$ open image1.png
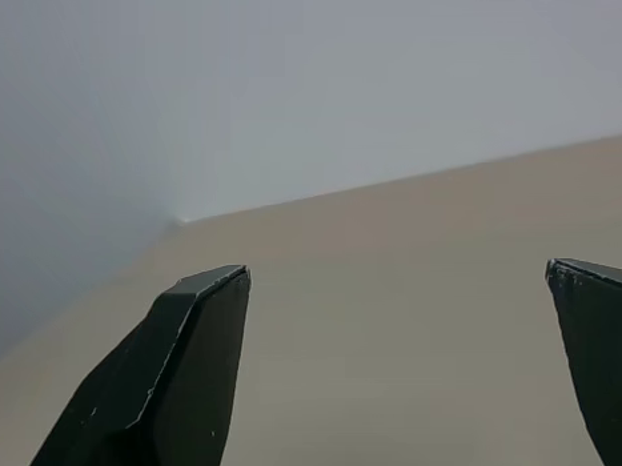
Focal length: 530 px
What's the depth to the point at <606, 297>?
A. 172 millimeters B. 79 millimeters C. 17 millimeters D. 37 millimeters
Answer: B. 79 millimeters
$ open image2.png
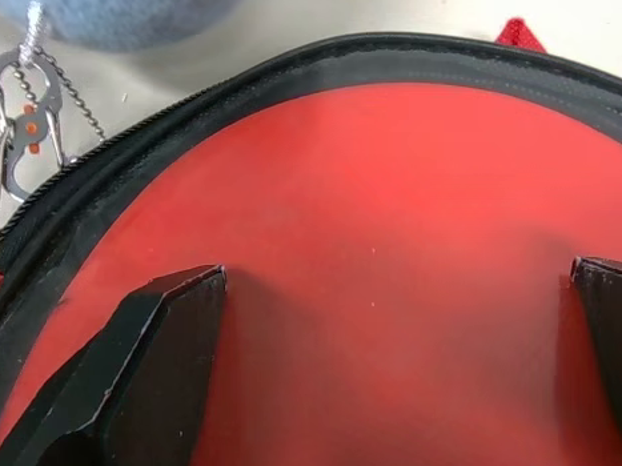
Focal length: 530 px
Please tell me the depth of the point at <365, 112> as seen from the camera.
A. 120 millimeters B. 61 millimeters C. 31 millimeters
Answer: A. 120 millimeters
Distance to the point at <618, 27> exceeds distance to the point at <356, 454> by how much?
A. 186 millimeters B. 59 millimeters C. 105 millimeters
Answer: B. 59 millimeters
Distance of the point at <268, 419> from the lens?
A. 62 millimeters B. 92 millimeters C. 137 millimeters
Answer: B. 92 millimeters
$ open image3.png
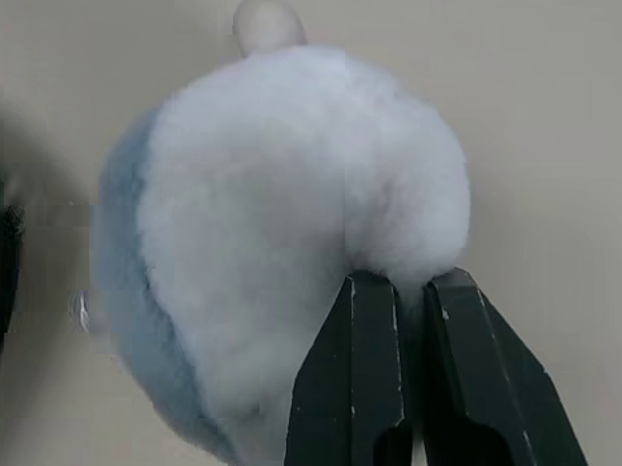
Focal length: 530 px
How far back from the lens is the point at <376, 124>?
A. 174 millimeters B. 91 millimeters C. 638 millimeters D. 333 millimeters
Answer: B. 91 millimeters
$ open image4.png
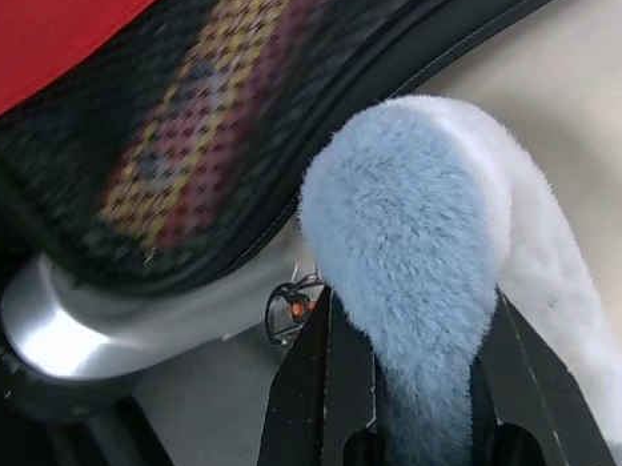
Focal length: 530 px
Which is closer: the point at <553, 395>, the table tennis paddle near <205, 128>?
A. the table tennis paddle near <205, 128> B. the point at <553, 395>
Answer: B. the point at <553, 395>
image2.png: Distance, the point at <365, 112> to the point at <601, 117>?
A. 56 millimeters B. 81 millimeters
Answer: A. 56 millimeters
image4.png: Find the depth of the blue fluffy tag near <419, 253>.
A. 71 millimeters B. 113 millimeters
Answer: A. 71 millimeters
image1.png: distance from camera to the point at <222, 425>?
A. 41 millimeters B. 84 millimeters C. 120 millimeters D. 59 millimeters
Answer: B. 84 millimeters
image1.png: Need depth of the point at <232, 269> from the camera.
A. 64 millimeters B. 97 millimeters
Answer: B. 97 millimeters
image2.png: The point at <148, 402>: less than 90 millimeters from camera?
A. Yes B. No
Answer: A. Yes
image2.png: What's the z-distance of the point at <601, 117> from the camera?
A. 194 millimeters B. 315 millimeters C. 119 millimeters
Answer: C. 119 millimeters
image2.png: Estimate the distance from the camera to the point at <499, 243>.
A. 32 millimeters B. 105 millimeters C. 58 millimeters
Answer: B. 105 millimeters
